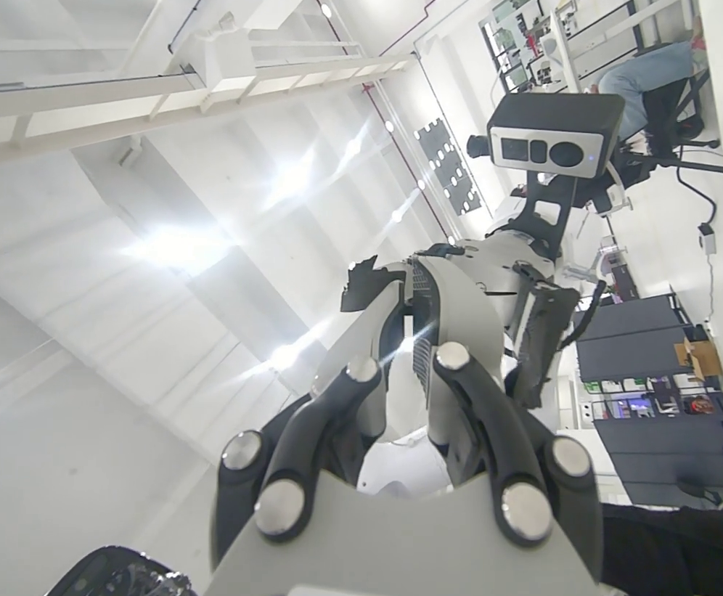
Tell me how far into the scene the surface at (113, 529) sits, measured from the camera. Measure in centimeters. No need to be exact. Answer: ~430 cm
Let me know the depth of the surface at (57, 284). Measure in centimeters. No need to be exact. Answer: ~425 cm
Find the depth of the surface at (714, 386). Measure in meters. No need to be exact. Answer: ~3.04 m
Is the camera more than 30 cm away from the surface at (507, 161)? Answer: no
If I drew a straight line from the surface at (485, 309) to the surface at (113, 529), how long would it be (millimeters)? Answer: ~5672 mm
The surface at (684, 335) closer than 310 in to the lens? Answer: yes
